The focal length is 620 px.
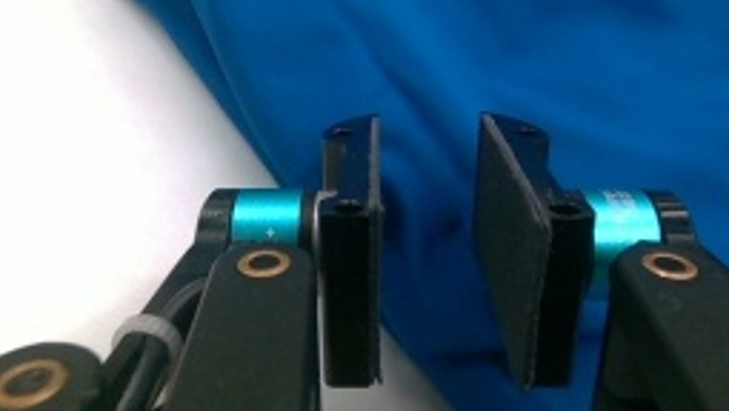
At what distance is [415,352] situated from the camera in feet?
0.316

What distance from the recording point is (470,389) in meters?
0.101

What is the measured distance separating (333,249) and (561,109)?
7.8 centimetres

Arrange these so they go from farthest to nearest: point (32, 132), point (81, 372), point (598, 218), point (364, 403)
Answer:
point (32, 132), point (364, 403), point (598, 218), point (81, 372)

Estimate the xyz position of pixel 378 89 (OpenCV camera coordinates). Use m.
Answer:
(0.003, -0.023, 0.124)

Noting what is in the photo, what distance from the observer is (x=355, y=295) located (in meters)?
0.079

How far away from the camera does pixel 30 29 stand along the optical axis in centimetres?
14.2

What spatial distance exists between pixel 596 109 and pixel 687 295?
0.076 metres

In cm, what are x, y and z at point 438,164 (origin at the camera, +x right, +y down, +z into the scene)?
(1.4, -0.8, 11.7)

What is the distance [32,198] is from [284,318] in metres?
0.082

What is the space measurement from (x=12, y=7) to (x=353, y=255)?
0.119m

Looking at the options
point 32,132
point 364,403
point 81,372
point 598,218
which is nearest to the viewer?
point 81,372

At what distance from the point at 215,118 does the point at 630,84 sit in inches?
3.70

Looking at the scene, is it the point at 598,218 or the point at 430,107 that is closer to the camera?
the point at 598,218

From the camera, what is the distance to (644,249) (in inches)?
2.95

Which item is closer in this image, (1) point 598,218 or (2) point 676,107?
(1) point 598,218

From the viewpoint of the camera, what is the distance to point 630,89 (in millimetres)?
140

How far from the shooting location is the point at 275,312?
0.211ft

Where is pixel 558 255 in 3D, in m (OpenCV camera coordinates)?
(0.024, 0.006, 0.077)

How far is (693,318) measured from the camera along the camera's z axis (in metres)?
0.064

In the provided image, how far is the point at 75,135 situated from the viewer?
12.9 centimetres

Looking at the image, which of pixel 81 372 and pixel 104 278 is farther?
pixel 104 278
